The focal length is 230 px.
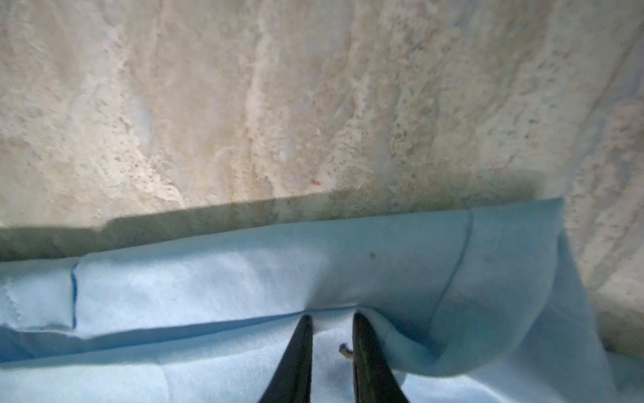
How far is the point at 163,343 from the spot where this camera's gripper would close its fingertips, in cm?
7.1

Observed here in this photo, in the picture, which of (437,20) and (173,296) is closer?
(437,20)

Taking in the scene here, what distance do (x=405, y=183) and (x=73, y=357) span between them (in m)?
0.16

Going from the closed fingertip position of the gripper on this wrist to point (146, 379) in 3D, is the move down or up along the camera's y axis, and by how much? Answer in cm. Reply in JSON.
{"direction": "down", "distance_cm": 2.7}

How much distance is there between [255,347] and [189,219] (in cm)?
5.5

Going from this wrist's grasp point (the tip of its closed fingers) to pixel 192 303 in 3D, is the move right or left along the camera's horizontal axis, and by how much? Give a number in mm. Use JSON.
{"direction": "left", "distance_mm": 53}

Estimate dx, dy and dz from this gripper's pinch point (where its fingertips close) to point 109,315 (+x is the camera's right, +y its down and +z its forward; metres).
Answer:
(-0.092, -0.004, 0.001)

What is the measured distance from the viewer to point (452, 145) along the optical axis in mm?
67

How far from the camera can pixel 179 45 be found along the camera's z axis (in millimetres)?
70

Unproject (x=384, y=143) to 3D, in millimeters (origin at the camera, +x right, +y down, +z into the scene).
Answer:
(17, -16, 70)

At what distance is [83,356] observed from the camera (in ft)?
0.34

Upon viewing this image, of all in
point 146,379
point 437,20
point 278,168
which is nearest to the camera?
point 437,20

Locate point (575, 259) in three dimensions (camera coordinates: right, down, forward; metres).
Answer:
(0.078, 0.018, 0.072)

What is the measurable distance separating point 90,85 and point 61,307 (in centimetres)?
8.7

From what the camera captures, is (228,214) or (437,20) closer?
(437,20)

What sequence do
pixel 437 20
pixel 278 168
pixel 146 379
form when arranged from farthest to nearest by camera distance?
pixel 146 379 → pixel 278 168 → pixel 437 20

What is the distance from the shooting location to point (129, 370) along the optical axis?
0.336 feet

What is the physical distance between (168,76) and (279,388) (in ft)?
0.31

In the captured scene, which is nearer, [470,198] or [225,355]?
[470,198]

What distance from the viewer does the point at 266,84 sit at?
7.0 cm

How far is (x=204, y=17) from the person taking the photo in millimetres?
66

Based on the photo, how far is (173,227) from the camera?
96mm

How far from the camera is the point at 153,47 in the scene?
0.07m

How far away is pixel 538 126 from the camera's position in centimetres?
6.1

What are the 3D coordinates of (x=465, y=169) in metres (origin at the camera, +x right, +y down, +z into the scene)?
(0.041, -0.008, 0.068)

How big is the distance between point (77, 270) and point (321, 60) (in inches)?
4.86

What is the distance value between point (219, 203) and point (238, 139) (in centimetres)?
2.6
